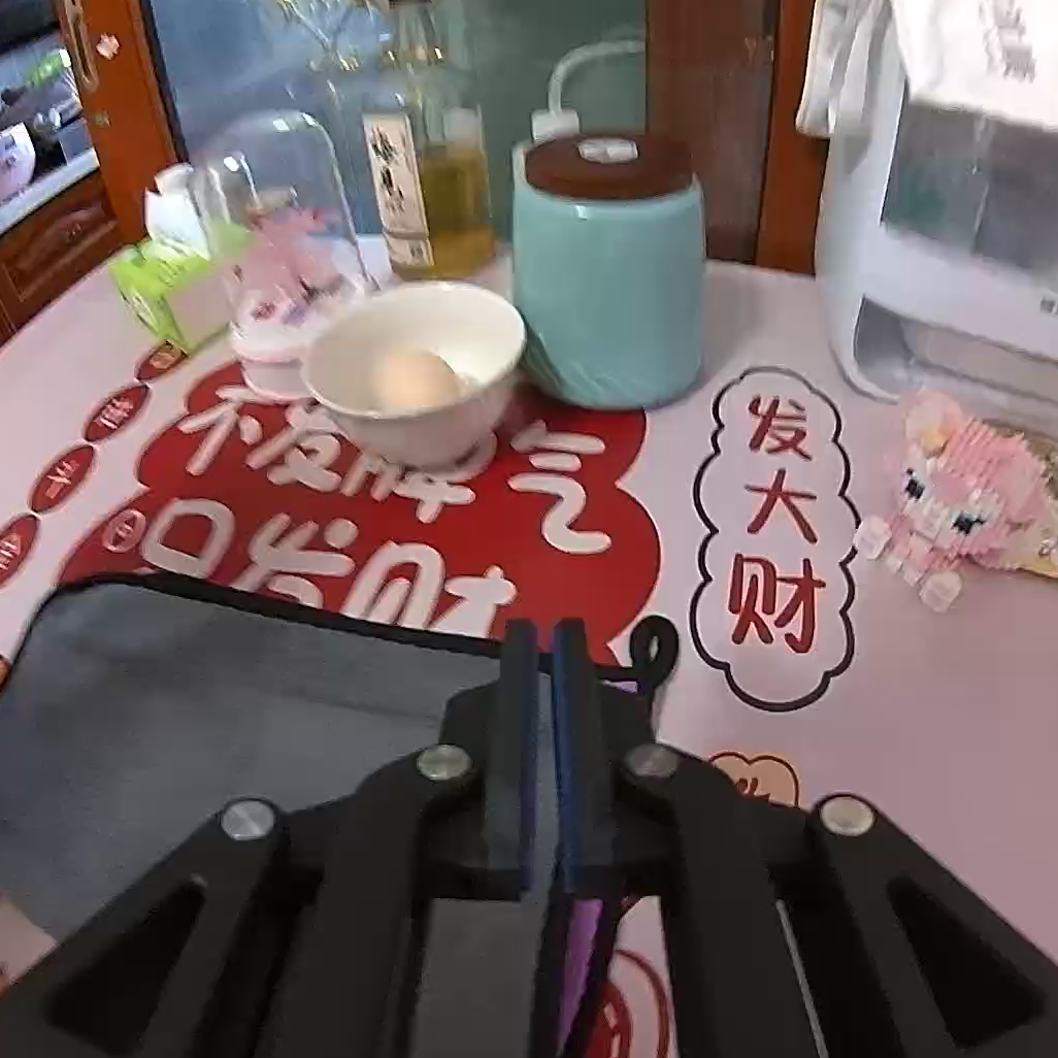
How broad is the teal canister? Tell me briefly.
It measures about 99 mm.

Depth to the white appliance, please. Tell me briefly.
I'd estimate 251 mm.

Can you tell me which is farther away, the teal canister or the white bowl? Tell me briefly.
The farther one is the white bowl.

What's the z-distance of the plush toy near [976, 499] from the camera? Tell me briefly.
220 mm, roughly.

